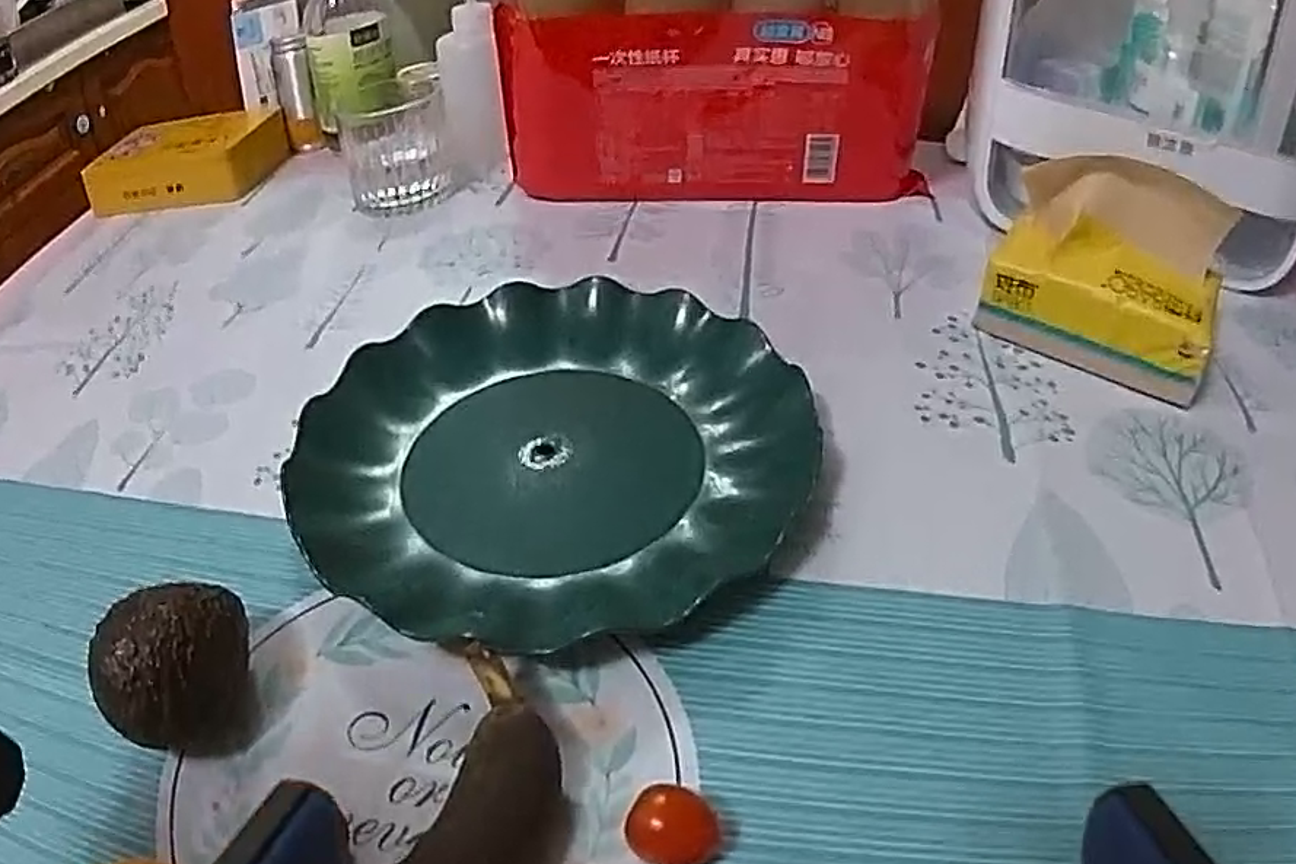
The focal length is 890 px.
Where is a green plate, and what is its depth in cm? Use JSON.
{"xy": [535, 471], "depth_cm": 39.4}
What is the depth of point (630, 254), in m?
0.544
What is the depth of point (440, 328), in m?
0.446
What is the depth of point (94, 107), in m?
1.296
